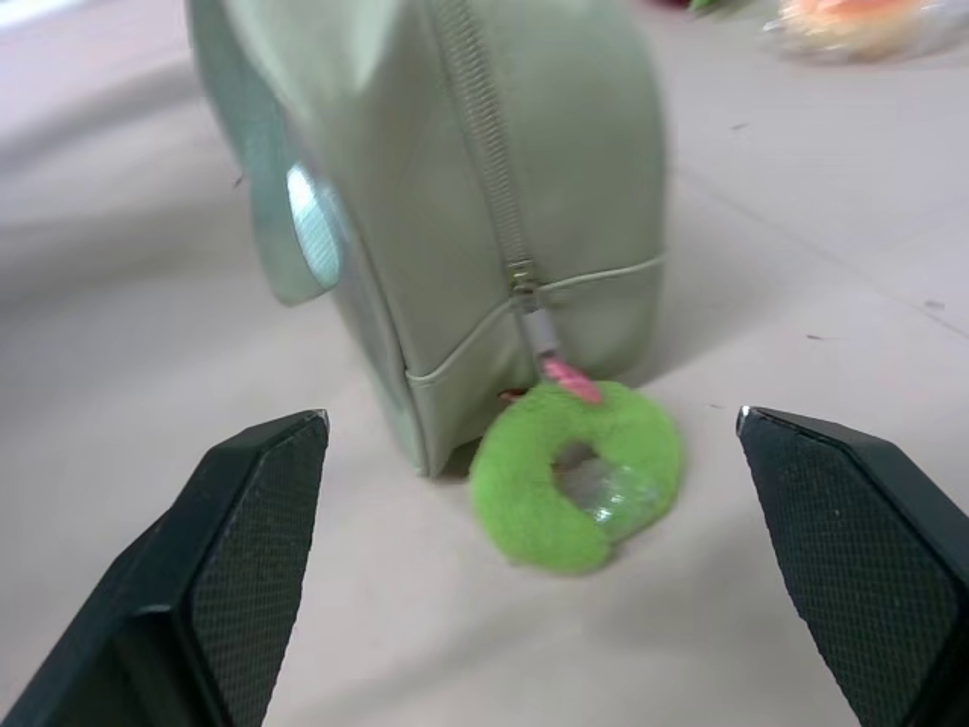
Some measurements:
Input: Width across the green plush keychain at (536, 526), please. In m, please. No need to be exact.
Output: I'd estimate 0.07 metres.
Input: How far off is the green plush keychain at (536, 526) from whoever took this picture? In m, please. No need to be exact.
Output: Close to 0.18 metres.
